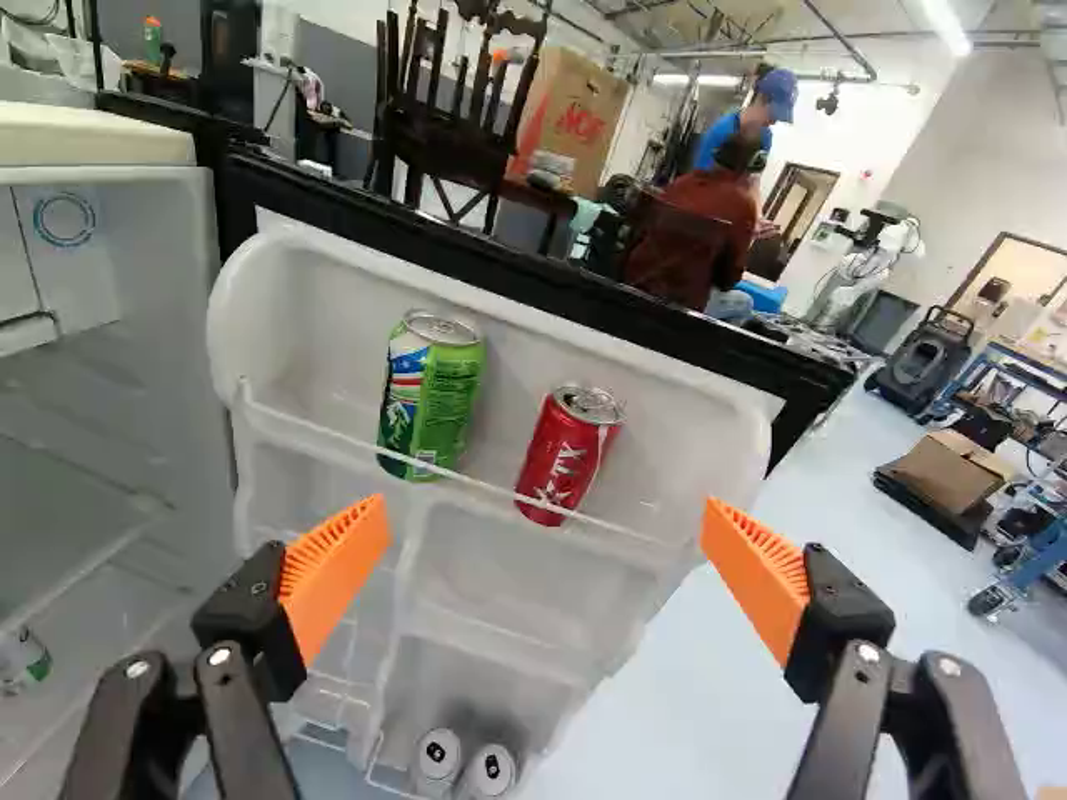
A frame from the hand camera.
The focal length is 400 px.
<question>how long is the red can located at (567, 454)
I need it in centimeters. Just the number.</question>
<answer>10.9</answer>
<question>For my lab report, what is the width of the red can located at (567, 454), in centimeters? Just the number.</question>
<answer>4.9</answer>
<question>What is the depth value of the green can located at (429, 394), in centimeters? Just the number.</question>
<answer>25.4</answer>
